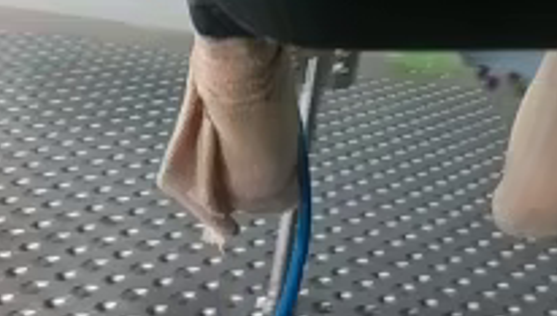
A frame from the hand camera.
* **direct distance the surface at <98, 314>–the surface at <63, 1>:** 83.3 cm
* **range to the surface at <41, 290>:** 35.5 cm
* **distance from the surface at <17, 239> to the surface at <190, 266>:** 7.8 cm
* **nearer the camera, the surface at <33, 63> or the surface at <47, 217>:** The surface at <47, 217>
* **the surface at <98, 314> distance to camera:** 34.3 cm
